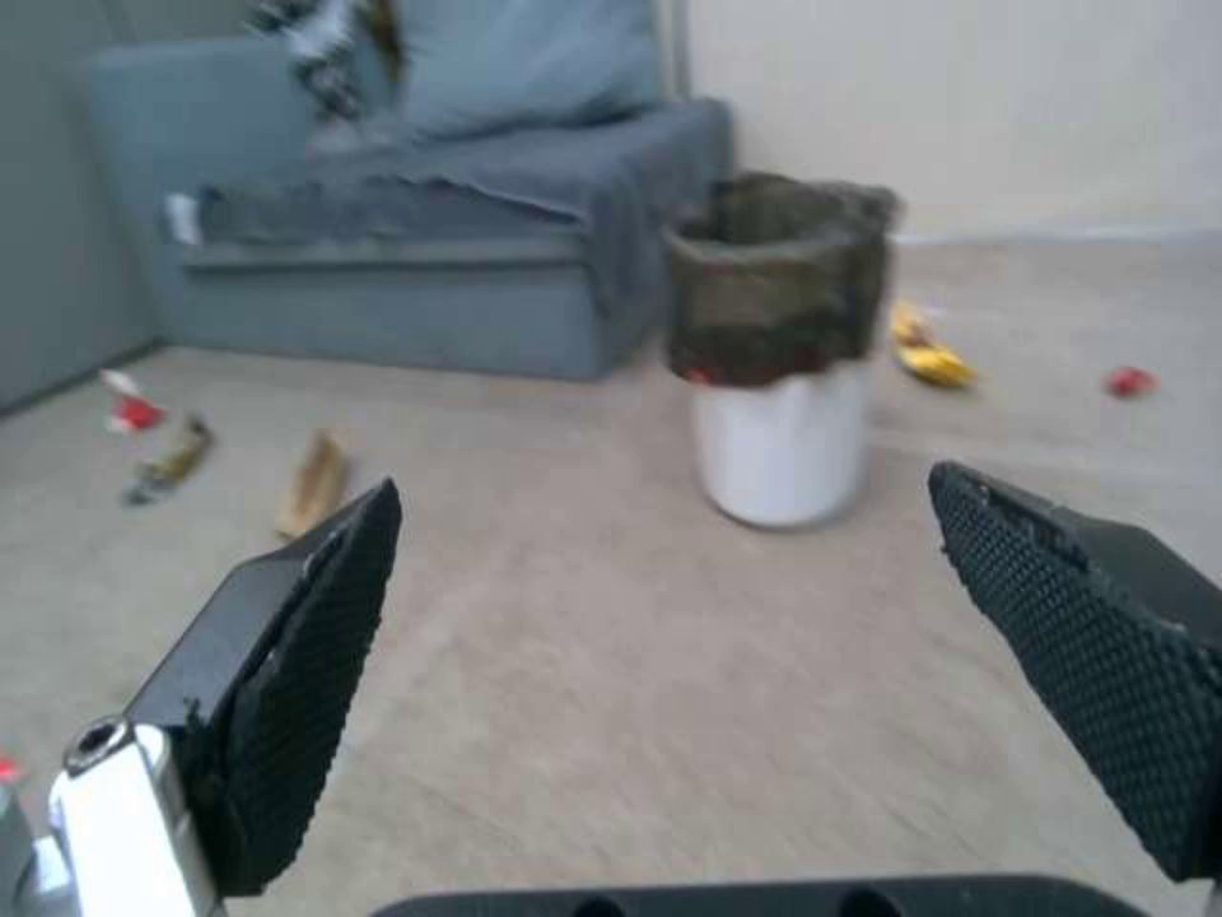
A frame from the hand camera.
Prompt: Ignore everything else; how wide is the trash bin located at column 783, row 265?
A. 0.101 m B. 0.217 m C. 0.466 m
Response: B.

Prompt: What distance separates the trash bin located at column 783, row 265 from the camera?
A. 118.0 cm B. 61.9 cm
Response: B.

